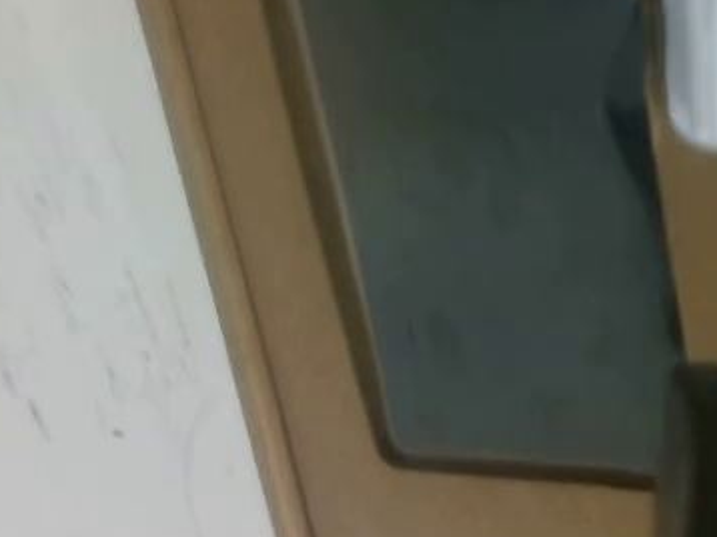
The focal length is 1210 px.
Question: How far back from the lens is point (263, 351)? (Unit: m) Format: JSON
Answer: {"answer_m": 0.263}

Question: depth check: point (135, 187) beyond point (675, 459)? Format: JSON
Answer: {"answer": true}

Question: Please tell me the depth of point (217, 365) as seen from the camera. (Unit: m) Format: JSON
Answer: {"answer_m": 0.270}

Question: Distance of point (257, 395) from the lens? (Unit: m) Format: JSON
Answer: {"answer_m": 0.266}

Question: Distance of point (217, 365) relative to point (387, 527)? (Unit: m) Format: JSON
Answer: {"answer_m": 0.051}

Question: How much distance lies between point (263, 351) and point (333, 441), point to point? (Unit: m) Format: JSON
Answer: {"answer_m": 0.025}

